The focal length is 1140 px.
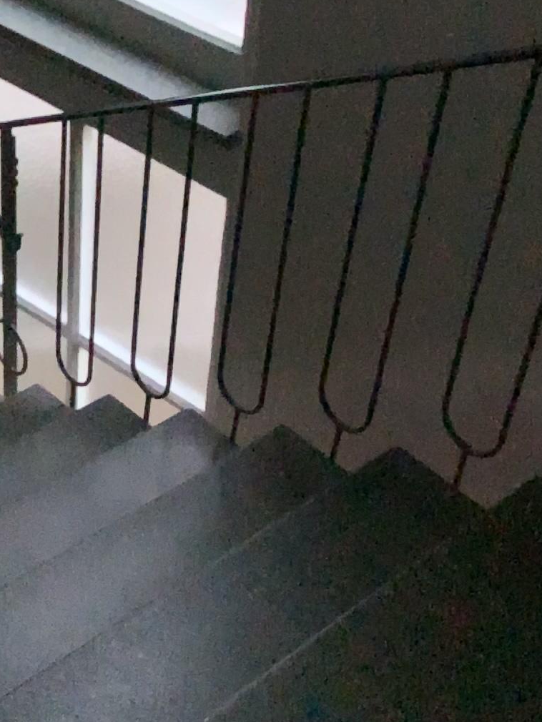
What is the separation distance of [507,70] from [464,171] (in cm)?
25

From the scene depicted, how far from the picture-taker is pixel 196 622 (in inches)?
75.5

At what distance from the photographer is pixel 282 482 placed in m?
2.37

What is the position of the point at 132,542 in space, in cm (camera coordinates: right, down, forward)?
(-27, 35, 226)

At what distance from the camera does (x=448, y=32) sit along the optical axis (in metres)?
2.27

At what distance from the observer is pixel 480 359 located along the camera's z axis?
2.47 metres

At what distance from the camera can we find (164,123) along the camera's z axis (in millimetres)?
3100

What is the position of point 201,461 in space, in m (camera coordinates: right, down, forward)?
(-0.15, 0.22, 2.58)

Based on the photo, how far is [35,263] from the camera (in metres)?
4.16

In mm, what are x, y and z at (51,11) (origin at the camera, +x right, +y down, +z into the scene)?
(-638, -1016, 3282)

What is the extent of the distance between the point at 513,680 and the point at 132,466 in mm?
1192

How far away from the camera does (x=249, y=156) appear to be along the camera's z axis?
2746 mm

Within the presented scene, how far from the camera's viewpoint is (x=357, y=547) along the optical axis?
2033 millimetres

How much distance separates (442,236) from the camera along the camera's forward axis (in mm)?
2383
